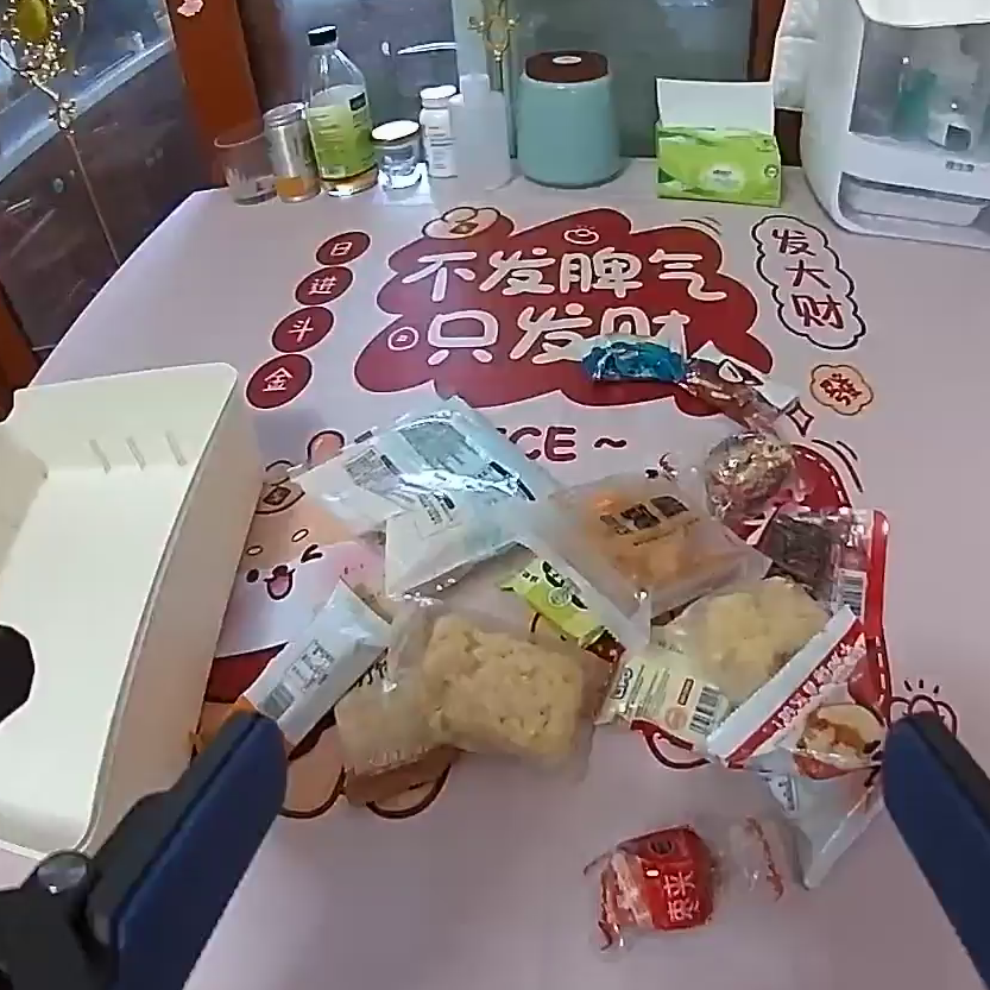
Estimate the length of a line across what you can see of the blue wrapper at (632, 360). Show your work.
Real span ≈ 7.4 cm
Endpoints: (582, 360), (686, 361)
Span in pixels = √((686 - 582)² + (361 - 360)²) = 104 px
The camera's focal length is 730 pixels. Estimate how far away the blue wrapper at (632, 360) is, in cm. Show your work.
Depth = focal length · real span / span in pixels = 730 · 7.4 / 104 = 51.9 cm
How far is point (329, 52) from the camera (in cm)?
62.7
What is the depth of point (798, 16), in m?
0.595
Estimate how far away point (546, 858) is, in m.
0.316
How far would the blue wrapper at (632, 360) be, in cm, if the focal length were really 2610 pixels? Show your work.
Depth = focal length · real span / span in pixels = 2610 · 7.4 / 104 = 185.7 cm
